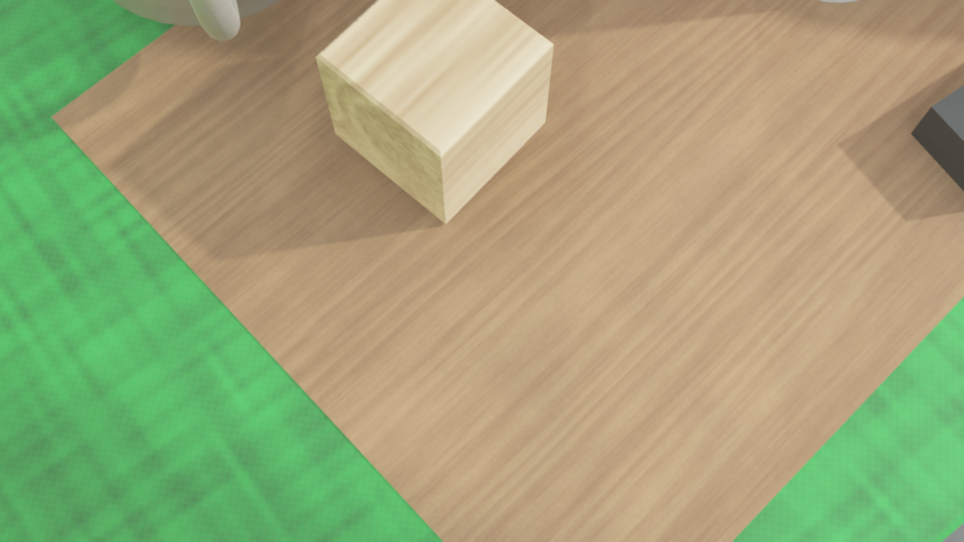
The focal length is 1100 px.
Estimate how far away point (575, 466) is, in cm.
30.3
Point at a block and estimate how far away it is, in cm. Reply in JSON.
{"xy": [437, 93], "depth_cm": 29.3}
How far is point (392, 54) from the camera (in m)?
0.297
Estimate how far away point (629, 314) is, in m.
0.319
